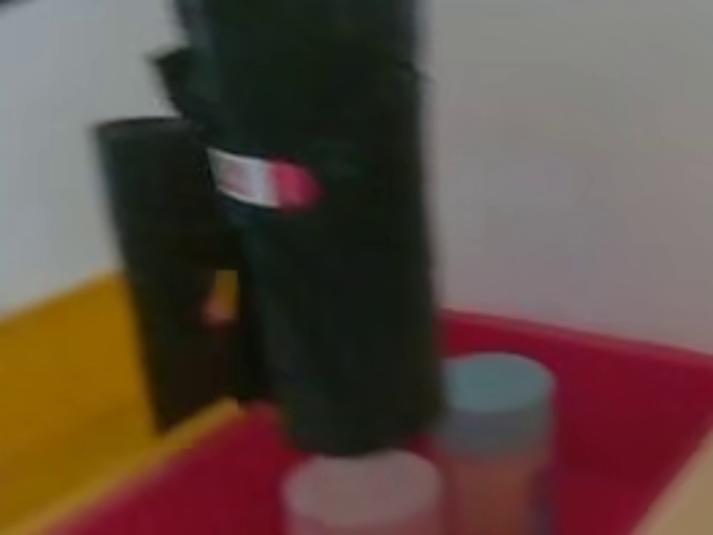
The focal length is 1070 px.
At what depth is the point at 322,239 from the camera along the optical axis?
26.5 centimetres

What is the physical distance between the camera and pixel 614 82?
0.456 metres

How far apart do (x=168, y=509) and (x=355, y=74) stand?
0.741 feet

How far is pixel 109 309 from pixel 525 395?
28.4 cm

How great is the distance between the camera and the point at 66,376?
0.598 m

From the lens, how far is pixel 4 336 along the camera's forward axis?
0.584 meters

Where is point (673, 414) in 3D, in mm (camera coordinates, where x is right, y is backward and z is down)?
(140, -454, 64)

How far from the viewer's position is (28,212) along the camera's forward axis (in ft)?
2.317

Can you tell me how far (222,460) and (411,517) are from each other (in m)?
0.106

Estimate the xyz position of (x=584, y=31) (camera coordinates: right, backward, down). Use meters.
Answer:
(0.098, -0.458, -0.101)

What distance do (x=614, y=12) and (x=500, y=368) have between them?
156mm

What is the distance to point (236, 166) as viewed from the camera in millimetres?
261

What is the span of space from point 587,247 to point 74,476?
0.278 meters

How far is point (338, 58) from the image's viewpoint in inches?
9.58

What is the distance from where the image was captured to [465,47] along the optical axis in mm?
497

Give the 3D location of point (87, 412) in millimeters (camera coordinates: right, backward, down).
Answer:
(-143, -603, 80)

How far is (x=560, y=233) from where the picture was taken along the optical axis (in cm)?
49.8
